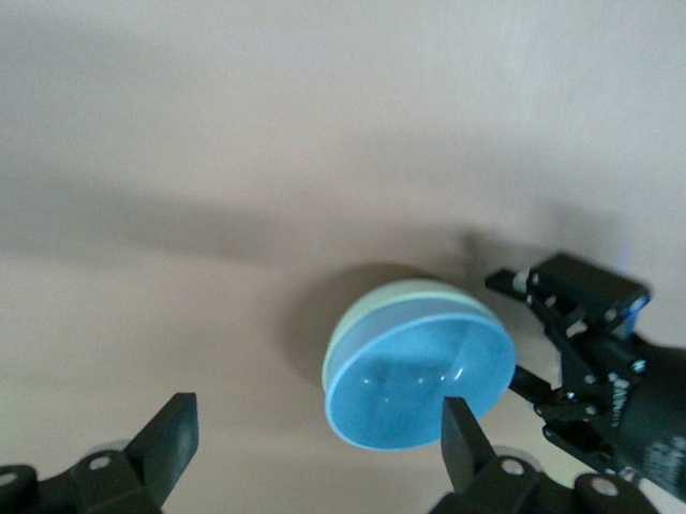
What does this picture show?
A blue bowl and a pale green one are nested together on a plain light surface, with black robot gripper parts around them.
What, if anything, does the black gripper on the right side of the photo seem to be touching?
The nested bowls, at their edge
I want to know how far point column 135, row 232 is from the camera. Report lengths in millimeters.
283 mm
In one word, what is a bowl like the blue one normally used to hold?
Food
